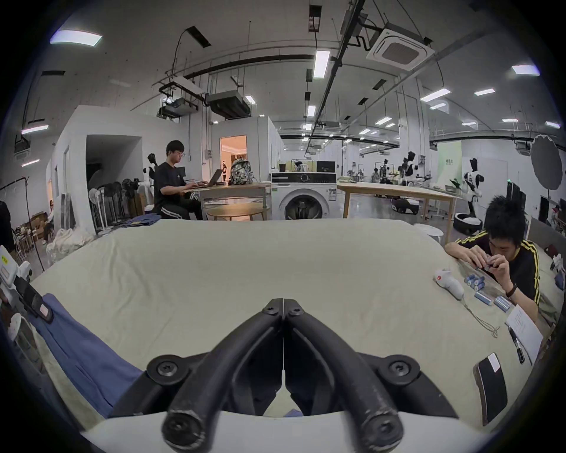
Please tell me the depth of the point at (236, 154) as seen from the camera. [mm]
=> About 6569mm
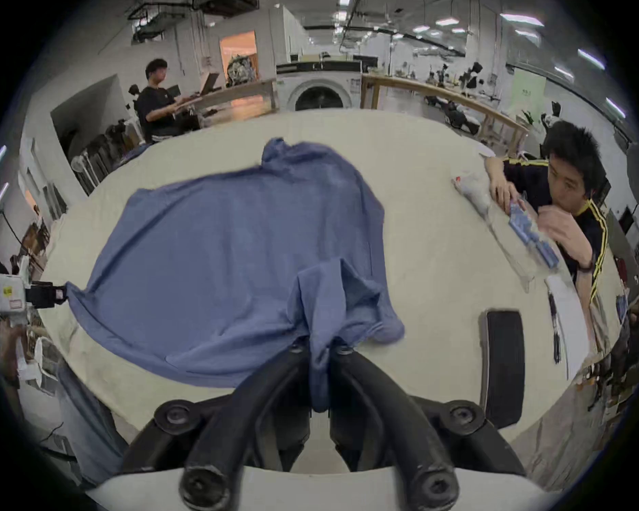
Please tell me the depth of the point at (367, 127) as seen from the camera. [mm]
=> About 587mm
